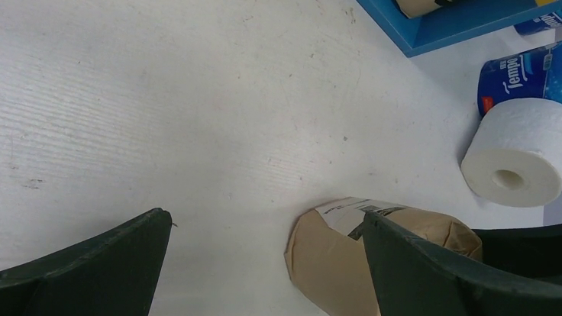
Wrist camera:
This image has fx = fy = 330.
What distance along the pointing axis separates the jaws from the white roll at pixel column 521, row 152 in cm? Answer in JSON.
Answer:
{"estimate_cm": 19}
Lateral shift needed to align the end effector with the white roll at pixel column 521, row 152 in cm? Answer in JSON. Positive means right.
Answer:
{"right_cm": 29}
